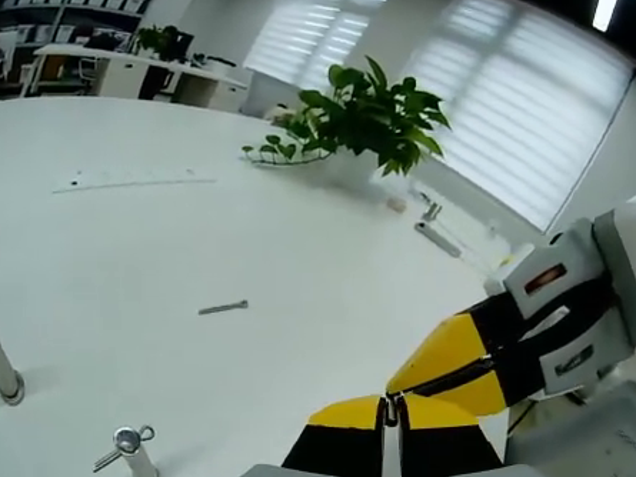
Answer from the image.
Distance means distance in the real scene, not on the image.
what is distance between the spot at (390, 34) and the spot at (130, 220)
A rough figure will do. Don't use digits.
two hundred ninety-three centimetres

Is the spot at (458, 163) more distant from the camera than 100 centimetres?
yes

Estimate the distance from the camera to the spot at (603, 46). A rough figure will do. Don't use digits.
one hundred twenty-six centimetres

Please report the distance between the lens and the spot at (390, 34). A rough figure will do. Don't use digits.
two hundred thirty-seven centimetres

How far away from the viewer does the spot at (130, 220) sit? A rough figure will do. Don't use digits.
thirty-one centimetres

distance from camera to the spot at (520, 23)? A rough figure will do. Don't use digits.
one hundred sixty-seven centimetres

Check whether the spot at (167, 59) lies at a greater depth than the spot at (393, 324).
yes

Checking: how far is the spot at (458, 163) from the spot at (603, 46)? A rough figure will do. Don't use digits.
one hundred eighty centimetres

